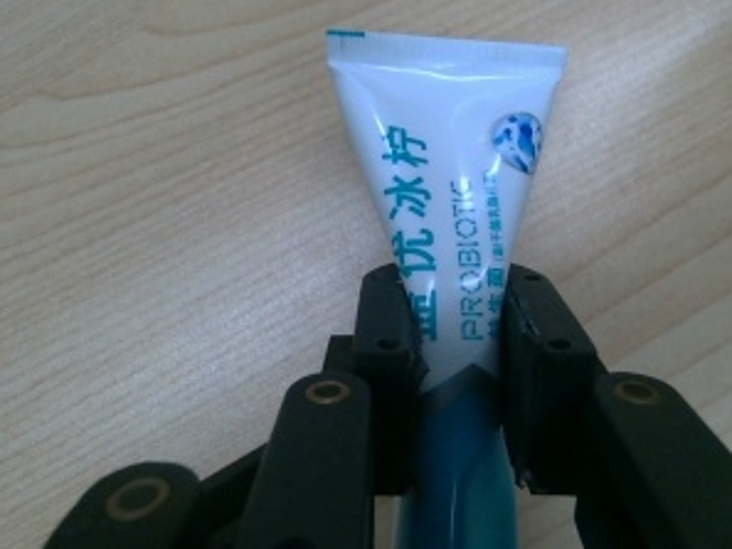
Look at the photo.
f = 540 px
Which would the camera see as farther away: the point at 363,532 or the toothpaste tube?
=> the toothpaste tube
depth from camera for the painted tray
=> I can't spot any painted tray.
